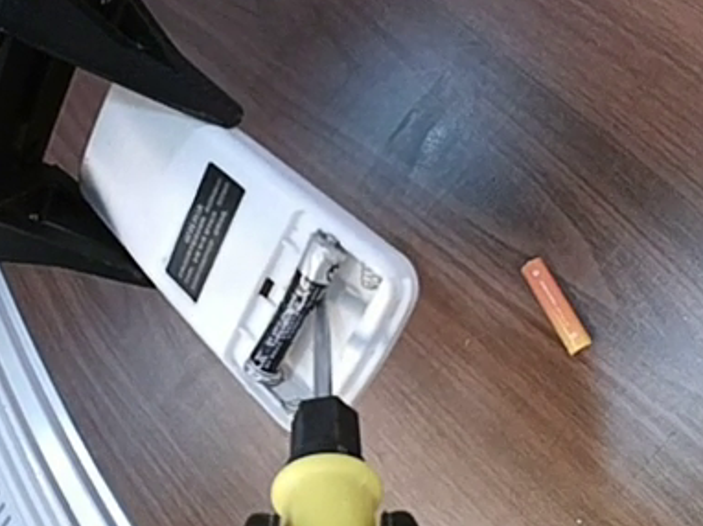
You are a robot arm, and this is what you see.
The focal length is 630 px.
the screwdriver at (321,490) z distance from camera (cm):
9.2
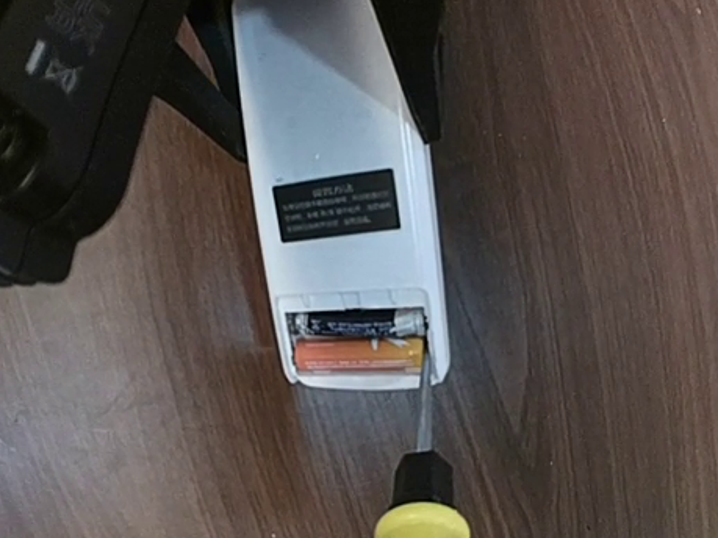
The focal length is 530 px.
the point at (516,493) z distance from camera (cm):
24.7
